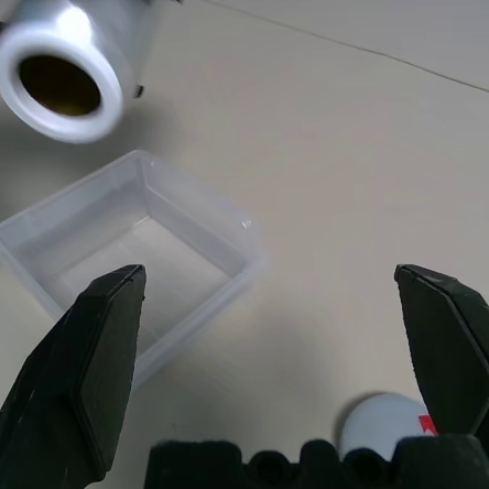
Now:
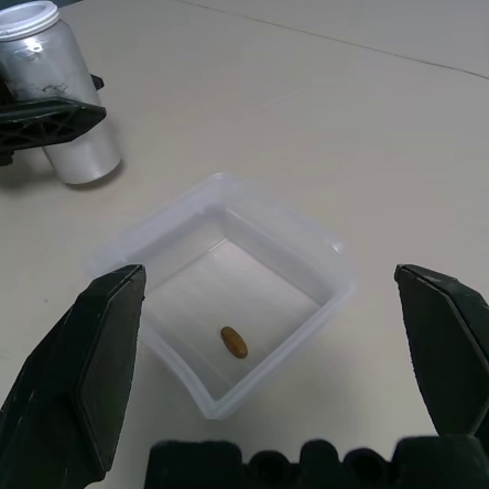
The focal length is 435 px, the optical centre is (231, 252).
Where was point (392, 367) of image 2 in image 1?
[295, 334]
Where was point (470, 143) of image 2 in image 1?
[387, 125]
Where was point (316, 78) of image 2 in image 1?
[247, 58]
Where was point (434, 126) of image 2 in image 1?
[355, 107]
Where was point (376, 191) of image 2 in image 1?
[295, 169]
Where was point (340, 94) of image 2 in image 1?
[269, 74]
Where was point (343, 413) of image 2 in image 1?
[246, 378]
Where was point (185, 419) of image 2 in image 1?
hidden
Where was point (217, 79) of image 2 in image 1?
[149, 56]
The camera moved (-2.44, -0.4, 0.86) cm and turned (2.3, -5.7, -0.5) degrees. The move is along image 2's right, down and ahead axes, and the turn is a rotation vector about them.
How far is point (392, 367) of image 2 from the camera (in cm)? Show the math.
In image 1: (295, 334)
Lens distortion: small
Corrected for the turn = (295, 334) rotated by (-2.3, 5.7, 0.5) degrees = (340, 355)
Shift in x = 340 - 392 = -52 px
Pixels from centre = 340 - 231 = 109 px
Depth = (focal length × move right - pixels from centre × move ahead) / shift = (435 × (-2.44) - 109 × 0.86) / (-52) = (-1061.4 - 93.74) / (-52) = -1155.14 / (-52) = 22.2 cm
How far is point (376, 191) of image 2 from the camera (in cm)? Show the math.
In image 1: (295, 169)
Lens distortion: small
Corrected for the turn = (295, 169) rotated by (-2.3, 5.7, 0.5) degrees = (340, 186)
Shift in x = 340 - 376 = -36 px
Pixels from centre = 340 - 231 = 109 px
Depth = (focal length × move right - pixels from centre × move ahead) / shift = (435 × (-2.44) - 109 × 0.86) / (-36) = (-1061.4 - 93.74) / (-36) = -1155.14 / (-36) = 32.1 cm
